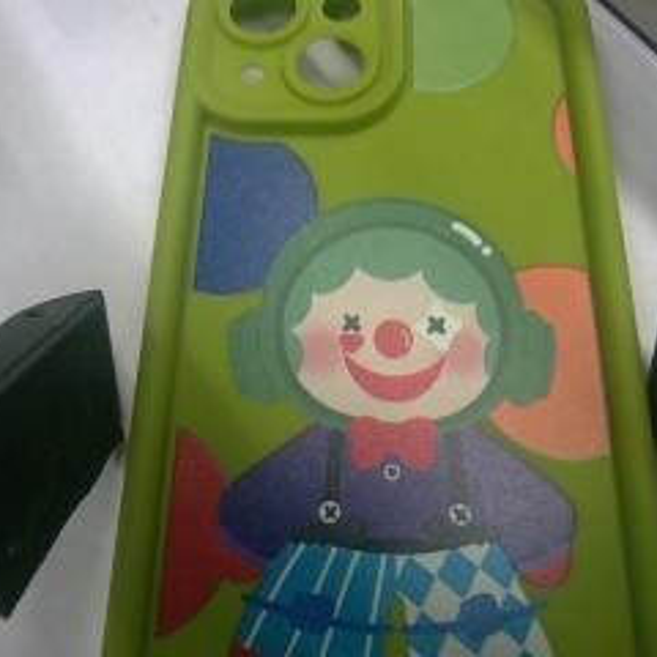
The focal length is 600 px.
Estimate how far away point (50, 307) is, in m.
0.082
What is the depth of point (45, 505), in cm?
7.1
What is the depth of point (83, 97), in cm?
12.1
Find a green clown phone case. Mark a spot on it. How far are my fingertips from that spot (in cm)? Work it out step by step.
Where the fingertips would meet: pixel (385, 363), depth ~ 11.2 cm
Green clown phone case: pixel (390, 499), depth ~ 8.3 cm
Forward = object depth - fingertip depth = 8.3 - 11.2 = -2.9 cm
Right of the fingertips ~ -0.2 cm
Down from the fingertips ~ 1.7 cm
Straight-line distance = sqrt(forward**2 + right**2 + down**2) = sqrt((-2.9)**2 + (-0.2)**2 + 1.7**2) = 3.4 cm
